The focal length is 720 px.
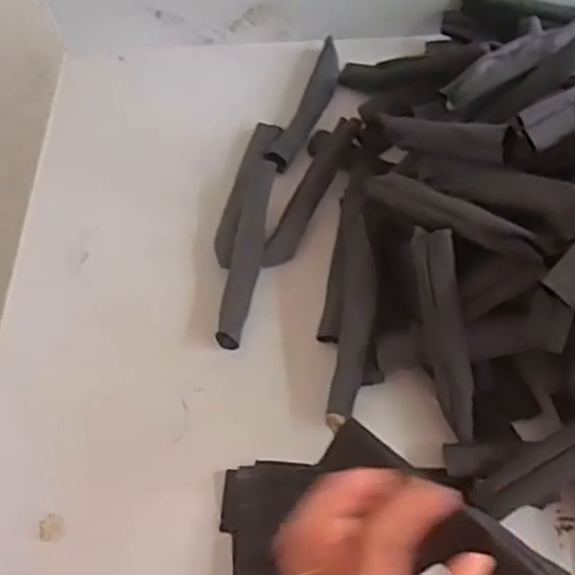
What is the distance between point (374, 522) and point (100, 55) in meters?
0.694

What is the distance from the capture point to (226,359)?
698 millimetres

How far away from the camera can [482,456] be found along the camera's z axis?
1.953 ft

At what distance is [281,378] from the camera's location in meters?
0.682

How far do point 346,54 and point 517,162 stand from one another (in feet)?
1.108

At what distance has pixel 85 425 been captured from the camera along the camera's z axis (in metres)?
0.689

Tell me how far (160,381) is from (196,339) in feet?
0.172

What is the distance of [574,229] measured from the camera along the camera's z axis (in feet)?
1.768

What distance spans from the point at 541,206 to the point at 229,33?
49.6cm

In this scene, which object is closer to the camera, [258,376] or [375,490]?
[375,490]

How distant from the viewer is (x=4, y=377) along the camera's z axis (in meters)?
0.708

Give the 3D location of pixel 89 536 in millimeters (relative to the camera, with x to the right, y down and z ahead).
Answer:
(-171, 215, 639)

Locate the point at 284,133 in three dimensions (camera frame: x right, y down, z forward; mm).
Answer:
(-3, -170, 784)

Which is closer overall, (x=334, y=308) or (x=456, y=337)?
(x=456, y=337)

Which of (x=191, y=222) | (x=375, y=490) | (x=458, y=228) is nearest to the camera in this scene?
(x=375, y=490)

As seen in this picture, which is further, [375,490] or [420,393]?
[420,393]

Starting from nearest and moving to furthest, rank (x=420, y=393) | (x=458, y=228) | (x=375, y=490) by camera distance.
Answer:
1. (x=375, y=490)
2. (x=458, y=228)
3. (x=420, y=393)

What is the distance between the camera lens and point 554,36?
0.654 metres

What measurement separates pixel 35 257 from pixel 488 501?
0.504 metres

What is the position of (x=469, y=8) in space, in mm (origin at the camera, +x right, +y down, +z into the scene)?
(206, -317, 793)

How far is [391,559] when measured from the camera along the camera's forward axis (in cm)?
37.5

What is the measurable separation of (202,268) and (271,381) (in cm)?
14.9

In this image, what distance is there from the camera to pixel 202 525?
2.082ft
